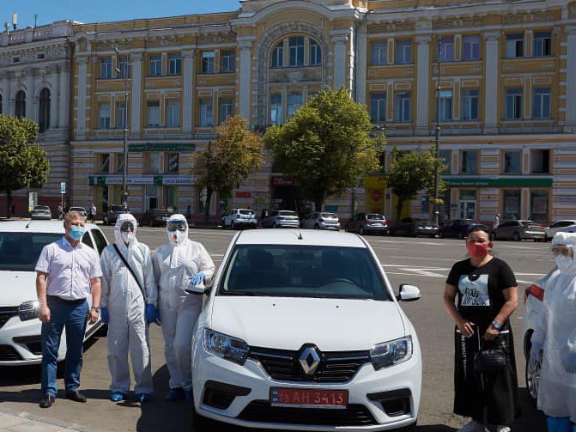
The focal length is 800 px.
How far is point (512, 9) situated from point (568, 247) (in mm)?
45983

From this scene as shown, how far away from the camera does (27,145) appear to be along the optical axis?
58055mm

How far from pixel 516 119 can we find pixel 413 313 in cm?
3791

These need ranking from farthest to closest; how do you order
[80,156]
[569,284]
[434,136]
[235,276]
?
1. [80,156]
2. [434,136]
3. [235,276]
4. [569,284]

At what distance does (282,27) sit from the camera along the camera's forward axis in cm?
5292

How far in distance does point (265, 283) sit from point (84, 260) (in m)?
1.67

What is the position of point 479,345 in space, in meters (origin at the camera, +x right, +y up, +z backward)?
(1.48, -1.01, -6.33)

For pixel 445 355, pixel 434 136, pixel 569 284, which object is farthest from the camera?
pixel 434 136

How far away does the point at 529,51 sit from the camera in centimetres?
4889

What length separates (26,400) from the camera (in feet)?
23.8

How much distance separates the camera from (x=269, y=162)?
54.1m

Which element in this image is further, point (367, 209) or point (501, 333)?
point (367, 209)

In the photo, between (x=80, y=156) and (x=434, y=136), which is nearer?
(x=434, y=136)

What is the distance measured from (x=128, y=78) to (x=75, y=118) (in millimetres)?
5890

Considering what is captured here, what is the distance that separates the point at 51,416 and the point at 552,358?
13.5 ft

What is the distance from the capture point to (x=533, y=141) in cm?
4828

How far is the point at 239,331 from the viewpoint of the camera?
5.95 metres

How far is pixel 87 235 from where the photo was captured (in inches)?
409

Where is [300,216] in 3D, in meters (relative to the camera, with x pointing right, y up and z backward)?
(0.75, -0.05, -51.60)

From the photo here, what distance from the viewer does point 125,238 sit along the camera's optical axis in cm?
742

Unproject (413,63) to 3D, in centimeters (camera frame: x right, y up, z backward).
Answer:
(786, 959, -5113)

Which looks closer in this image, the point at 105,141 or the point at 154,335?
the point at 154,335

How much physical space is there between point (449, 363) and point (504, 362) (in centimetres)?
340
